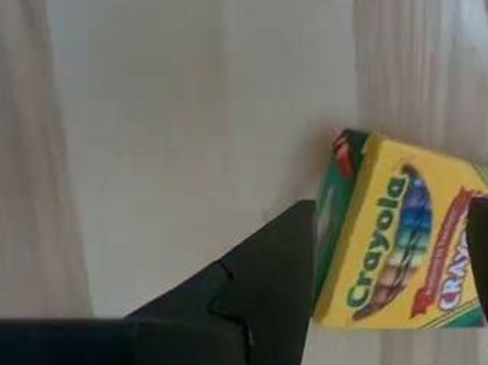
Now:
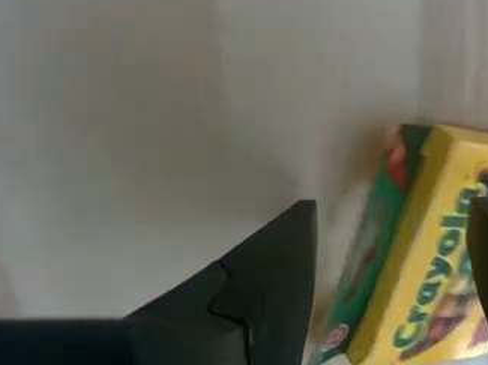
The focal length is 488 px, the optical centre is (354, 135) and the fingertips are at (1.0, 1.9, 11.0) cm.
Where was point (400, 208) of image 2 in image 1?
[349, 195]
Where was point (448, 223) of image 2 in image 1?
[381, 203]
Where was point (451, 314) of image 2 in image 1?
[392, 283]
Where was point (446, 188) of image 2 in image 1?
[378, 177]
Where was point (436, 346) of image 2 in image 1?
[383, 310]
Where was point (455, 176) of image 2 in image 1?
[384, 168]
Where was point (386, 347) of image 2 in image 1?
[341, 306]
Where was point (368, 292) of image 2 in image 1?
[327, 260]
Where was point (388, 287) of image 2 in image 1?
[341, 256]
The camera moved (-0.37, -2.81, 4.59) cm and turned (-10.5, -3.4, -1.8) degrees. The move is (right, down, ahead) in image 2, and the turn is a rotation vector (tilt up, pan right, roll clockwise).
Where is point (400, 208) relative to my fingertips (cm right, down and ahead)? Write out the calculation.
In image 1: (349, 195)
Lens distortion: small
Without the rotation = (349, 195) rotated by (10.5, 3.4, 1.8) degrees = (378, 106)
Shift in y = 106 − 208 = -102 px
Pixels from centre = 106 − 135 = -29 px
Depth = (focal length × move down − pixels from centre × move ahead) / shift = (488 × (-2.81) − (-29) × 4.59) / (-102) = (-1371.28 − (-133.11)) / (-102) = -1238.17 / (-102) = 12.1 cm
Right of the camera = (x − centre x) × depth / focal length = (400 − 354) × 12.1 / 488 = 1.1 cm
Down from the camera = (y − centre y) × depth / focal length = (208 − 135) × 12.1 / 488 = 1.8 cm
Offset = (right, down, depth) − fingertips = (1.1, 1.8, 12.1) − (1.0, 1.9, 11.0) = (0.1, -0.1, 1.1) cm
Between the fingers? maybe
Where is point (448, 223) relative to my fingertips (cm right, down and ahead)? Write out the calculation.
In image 1: (381, 203)
Lens distortion: small
Without the rotation = (381, 203) rotated by (10.5, 3.4, 1.8) degrees = (409, 114)
Shift in y = 114 − 223 = -109 px
Pixels from centre = 114 − 135 = -21 px
Depth = (focal length × move down − pixels from centre × move ahead) / shift = (488 × (-2.81) − (-21) × 4.59) / (-109) = (-1371.28 − (-96.39)) / (-109) = -1274.89 / (-109) = 11.7 cm
Right of the camera = (x − centre x) × depth / focal length = (448 − 354) × 11.7 / 488 = 2.3 cm
Down from the camera = (y − centre y) × depth / focal length = (223 − 135) × 11.7 / 488 = 2.1 cm
Offset = (right, down, depth) − fingertips = (2.3, 2.1, 11.7) − (1.0, 1.9, 11.0) = (1.3, 0.2, 0.7) cm
Between the fingers? maybe
